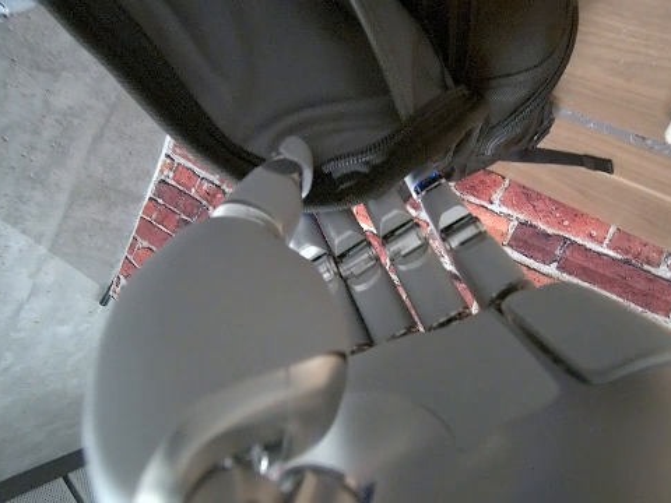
Pixel (10, 129) is at a depth of 76.9 centimetres.
Between pixel (544, 222) and pixel (661, 210), the greater distance from the camera belongs to pixel (544, 222).
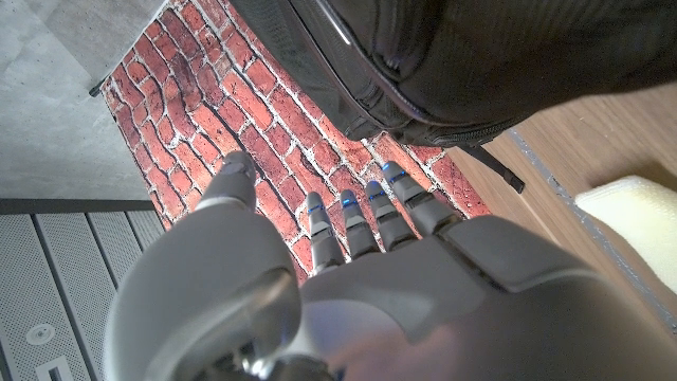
Pixel (297, 41) is at a depth of 28.9 centimetres.
Between pixel (496, 195) and pixel (365, 94), the greater distance from the camera belongs to pixel (496, 195).
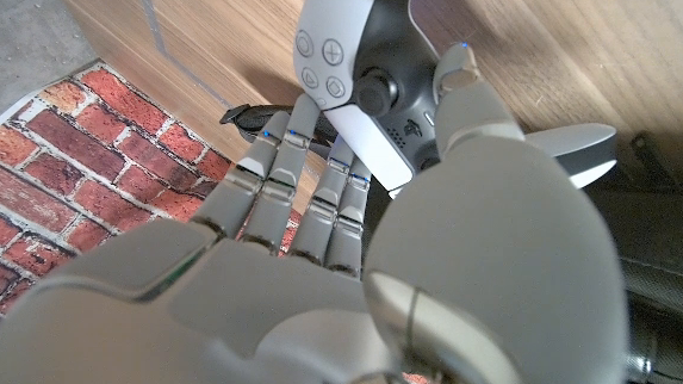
Pixel (581, 85) is at a depth of 17.3 centimetres.
Between pixel (470, 24) and pixel (210, 168), the greater distance from the camera belongs to pixel (210, 168).
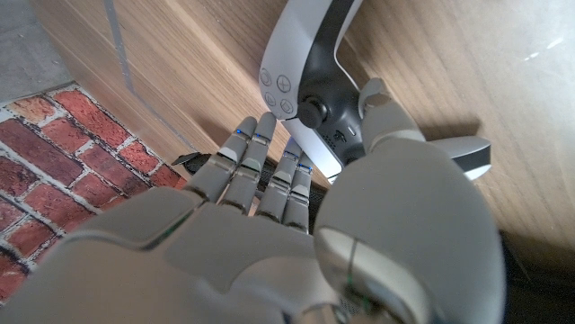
Pixel (217, 34) is at a depth of 19.4 centimetres.
Between pixel (54, 30) and pixel (513, 286), the greater distance from the camera belongs to pixel (54, 30).
